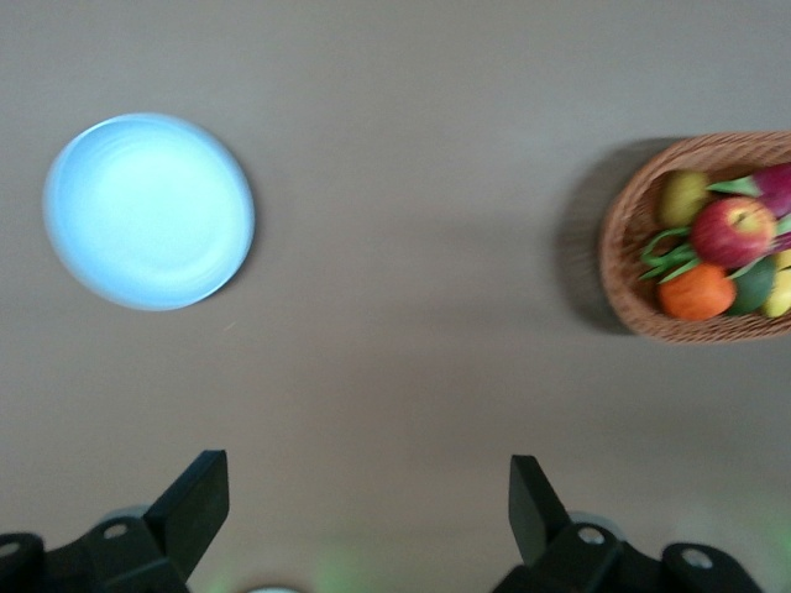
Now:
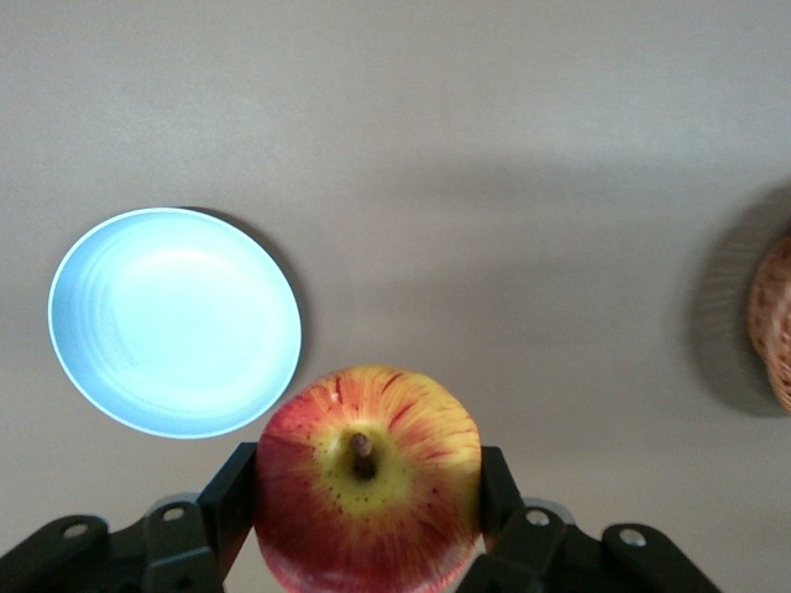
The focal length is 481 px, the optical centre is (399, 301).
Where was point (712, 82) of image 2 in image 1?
[569, 64]
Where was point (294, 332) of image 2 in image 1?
[243, 225]
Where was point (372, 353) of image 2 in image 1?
[306, 252]
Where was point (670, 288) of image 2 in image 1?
[540, 221]
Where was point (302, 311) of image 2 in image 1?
[253, 210]
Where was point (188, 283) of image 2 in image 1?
[163, 180]
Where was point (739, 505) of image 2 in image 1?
[595, 408]
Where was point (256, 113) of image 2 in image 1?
[227, 51]
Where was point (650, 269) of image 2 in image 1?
[524, 204]
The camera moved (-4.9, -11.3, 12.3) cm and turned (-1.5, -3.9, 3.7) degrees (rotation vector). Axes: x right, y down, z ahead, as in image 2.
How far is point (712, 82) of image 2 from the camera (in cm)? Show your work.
Match in image 1: (569, 64)
Lens distortion: small
Without the rotation = (569, 64) rotated by (1.5, 3.9, -3.7) degrees = (593, 30)
Shift in x = 593 - 712 = -119 px
Pixels from centre = 593 - 399 = 194 px
Depth = (focal length · move right - pixels from centre · move ahead) / shift = (481 · (-4.9) - 194 · 12.3) / (-119) = (-2356.9 - 2386.2) / (-119) = -4743.1 / (-119) = 39.9 cm
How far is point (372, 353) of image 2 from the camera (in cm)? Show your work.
Match in image 1: (306, 252)
Lens distortion: small
Without the rotation = (306, 252) rotated by (1.5, 3.9, -3.7) degrees = (336, 245)
Shift in y = 245 - 353 = -108 px
Pixels from centre = 245 - 301 = -56 px
Depth = (focal length · move down - pixels from centre · move ahead) / shift = (481 · (-11.3) - (-56) · 12.3) / (-108) = (-5435.3 - (-688.8)) / (-108) = -4746.5 / (-108) = 43.9 cm
